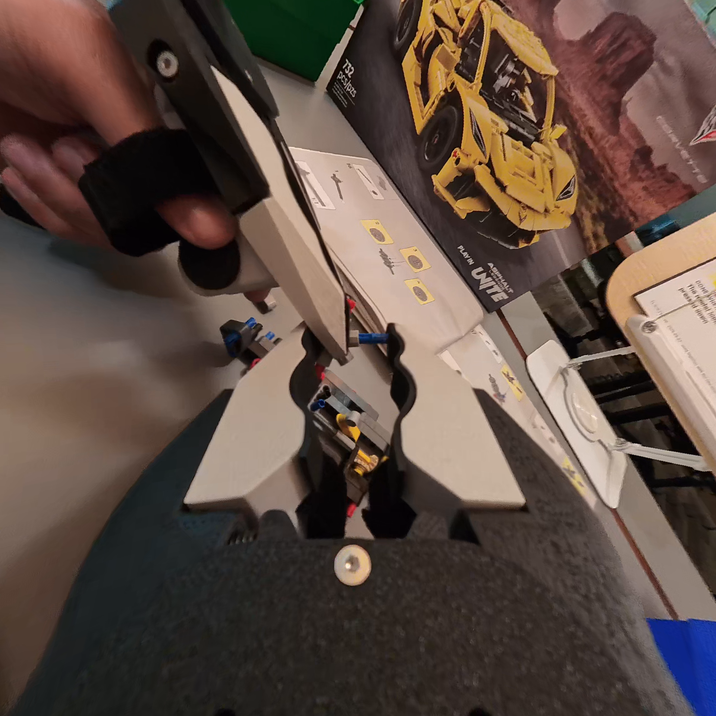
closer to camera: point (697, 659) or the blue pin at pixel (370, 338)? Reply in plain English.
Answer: I'd say the blue pin at pixel (370, 338).
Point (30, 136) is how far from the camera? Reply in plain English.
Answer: The camera is 11.3 cm from point (30, 136).
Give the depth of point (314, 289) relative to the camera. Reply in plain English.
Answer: Close to 11.2 cm.
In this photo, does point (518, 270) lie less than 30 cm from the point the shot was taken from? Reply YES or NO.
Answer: NO.
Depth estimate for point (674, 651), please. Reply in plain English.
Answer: About 26.9 cm from the camera.
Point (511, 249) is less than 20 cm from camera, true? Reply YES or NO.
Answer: NO.
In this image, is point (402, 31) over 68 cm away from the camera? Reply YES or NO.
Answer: NO.
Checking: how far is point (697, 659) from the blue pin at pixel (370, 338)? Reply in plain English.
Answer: 40.7 cm
